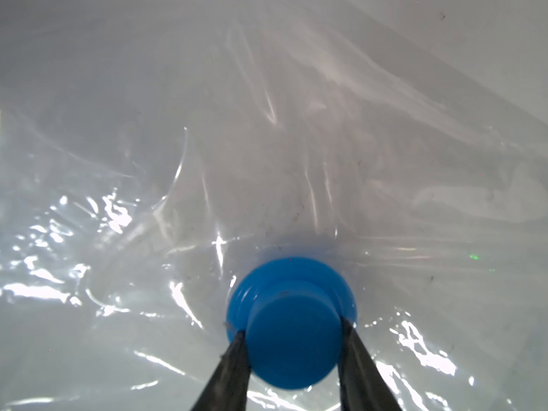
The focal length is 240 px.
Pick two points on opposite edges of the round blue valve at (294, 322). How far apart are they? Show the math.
Actual size ≈ 4.8 cm
Edges: (232, 295), (341, 343)
Size in the image = √((341 - 232)² + (343 - 295)²) = 119 px
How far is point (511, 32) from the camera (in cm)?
11.6
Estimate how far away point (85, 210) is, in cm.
11.0
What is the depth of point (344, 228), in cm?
11.3
